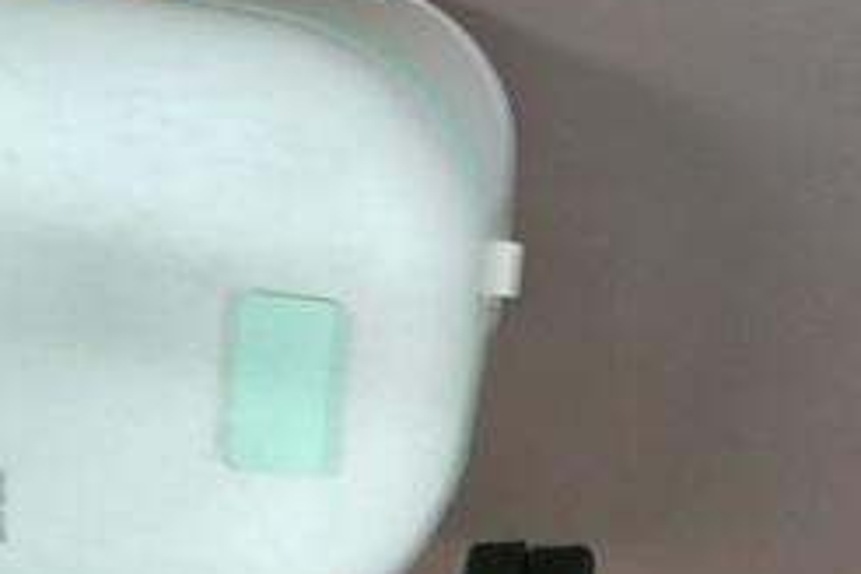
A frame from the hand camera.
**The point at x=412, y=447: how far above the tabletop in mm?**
171

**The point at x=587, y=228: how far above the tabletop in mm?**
0

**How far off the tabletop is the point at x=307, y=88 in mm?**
173

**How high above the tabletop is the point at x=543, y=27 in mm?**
0

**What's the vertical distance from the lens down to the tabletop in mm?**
470

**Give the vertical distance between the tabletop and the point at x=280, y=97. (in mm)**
175

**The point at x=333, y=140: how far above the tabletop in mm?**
175

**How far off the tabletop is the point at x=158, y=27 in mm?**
169

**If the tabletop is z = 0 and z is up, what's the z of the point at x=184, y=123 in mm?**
178

